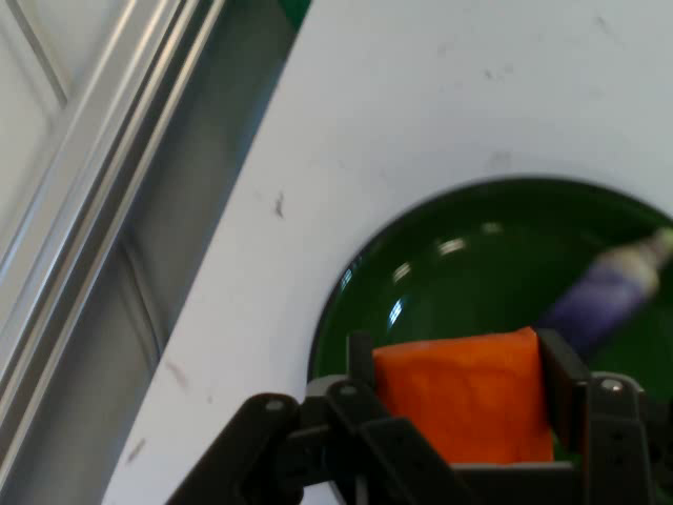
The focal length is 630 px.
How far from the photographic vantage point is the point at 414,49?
0.427m

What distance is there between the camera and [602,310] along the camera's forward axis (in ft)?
1.026

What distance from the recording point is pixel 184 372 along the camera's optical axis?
41.6cm

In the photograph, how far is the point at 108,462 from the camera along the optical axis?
785 mm

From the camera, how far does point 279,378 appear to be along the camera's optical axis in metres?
0.395

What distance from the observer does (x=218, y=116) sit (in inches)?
29.62

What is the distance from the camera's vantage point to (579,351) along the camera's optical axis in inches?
12.32

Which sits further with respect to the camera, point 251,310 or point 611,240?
point 251,310

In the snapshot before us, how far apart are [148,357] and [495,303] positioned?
0.544 m

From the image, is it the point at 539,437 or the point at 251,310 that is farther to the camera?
the point at 251,310

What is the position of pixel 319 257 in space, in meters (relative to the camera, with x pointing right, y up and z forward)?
(-0.012, -0.004, 0.408)

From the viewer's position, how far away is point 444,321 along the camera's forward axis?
1.214 feet

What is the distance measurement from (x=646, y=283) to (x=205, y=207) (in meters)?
0.573

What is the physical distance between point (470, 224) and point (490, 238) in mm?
14

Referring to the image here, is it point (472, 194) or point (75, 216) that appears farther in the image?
point (75, 216)

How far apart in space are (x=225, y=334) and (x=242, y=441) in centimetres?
29.8

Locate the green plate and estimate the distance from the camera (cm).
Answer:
(463, 264), 37.2 cm

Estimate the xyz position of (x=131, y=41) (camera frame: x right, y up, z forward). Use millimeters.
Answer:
(-168, 173, 527)
